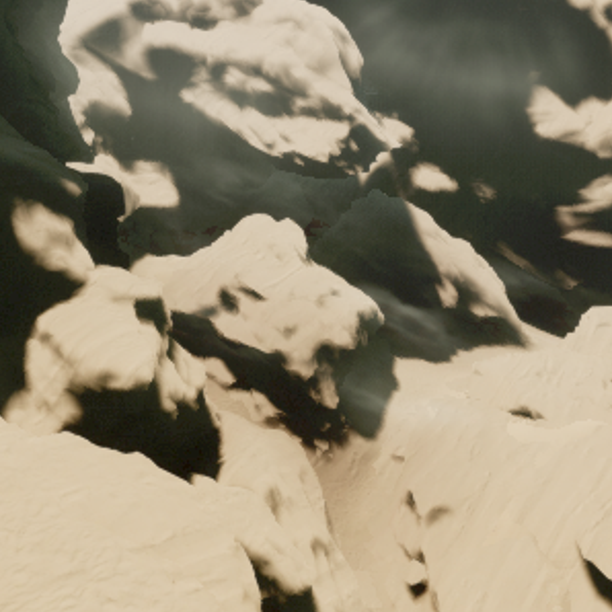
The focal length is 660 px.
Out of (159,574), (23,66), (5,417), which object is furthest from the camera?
(23,66)

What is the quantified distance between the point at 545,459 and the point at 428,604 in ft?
38.7

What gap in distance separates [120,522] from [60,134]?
105 feet

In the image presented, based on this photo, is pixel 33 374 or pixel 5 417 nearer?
pixel 5 417

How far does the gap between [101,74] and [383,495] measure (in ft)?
166

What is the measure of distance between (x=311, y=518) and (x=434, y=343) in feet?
111

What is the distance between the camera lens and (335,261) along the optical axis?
7113cm

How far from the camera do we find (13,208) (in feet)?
102

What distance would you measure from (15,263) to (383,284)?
44.1 m

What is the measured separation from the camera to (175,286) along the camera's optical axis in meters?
49.5

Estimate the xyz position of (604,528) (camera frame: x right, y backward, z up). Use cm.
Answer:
(1447, -3498, -1078)

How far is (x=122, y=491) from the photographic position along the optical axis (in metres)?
22.7

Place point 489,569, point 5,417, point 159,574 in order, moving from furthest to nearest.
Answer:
point 489,569, point 5,417, point 159,574

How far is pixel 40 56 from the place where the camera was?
4384 centimetres

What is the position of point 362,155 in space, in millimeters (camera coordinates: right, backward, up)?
(5308, -65431, 15327)

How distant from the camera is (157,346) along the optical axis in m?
31.2

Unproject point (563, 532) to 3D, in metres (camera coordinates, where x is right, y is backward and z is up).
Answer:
(13.19, -36.84, -11.63)

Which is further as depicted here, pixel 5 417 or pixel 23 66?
pixel 23 66

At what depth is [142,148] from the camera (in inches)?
2698

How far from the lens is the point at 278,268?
52697 mm

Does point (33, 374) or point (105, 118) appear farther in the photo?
point (105, 118)

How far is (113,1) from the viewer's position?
70196 millimetres

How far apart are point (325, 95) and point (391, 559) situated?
147ft
